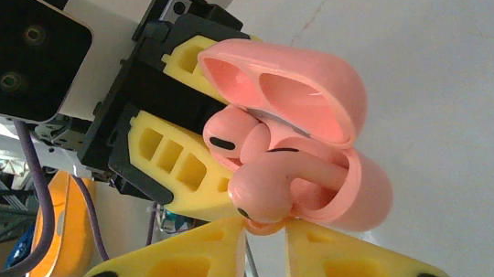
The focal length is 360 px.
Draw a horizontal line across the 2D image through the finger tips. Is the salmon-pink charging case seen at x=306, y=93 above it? Yes.
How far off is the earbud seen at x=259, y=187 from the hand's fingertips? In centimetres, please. approx 2.1 cm
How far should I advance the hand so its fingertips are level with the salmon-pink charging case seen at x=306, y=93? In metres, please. 0.011 m or so.
